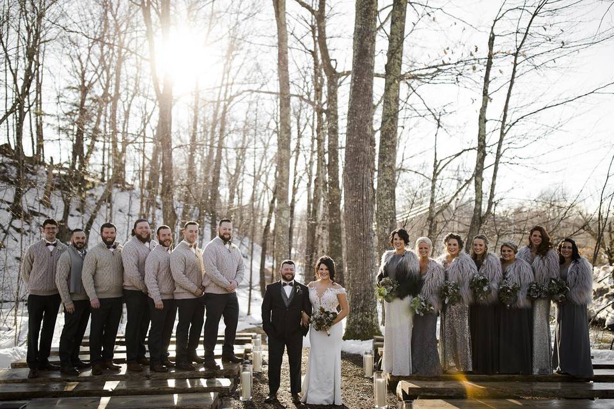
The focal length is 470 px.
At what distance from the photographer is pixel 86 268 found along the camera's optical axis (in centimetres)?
677

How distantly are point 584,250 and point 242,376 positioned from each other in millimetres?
23506

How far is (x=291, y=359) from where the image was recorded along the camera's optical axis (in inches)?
268

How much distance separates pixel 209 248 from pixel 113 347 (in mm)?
2077

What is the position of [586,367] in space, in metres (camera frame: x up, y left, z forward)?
(-2.38, -4.09, 6.89)

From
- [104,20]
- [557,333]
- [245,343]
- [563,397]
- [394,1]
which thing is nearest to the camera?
[563,397]

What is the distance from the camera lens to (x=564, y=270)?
7.33 meters

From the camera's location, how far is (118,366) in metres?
7.12

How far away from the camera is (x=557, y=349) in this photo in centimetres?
746

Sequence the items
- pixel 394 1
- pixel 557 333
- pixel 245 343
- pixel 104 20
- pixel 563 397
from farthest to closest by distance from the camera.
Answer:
pixel 104 20
pixel 394 1
pixel 245 343
pixel 557 333
pixel 563 397

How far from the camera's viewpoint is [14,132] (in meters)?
14.6

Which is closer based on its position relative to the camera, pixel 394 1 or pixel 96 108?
pixel 394 1

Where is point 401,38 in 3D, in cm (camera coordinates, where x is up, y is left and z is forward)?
(423, -242, 1202)

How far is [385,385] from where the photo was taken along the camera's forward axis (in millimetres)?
6281

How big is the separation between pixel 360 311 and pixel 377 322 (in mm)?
470

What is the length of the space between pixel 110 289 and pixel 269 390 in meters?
2.76

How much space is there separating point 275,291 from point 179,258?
5.23ft

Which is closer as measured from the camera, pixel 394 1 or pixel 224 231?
pixel 224 231

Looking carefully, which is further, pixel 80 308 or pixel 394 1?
pixel 394 1

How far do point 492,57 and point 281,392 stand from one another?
8602mm

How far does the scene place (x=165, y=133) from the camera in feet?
47.1

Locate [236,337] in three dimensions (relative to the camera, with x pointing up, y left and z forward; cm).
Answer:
(-279, 147, 993)

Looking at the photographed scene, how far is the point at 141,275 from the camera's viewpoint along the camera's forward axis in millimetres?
7090
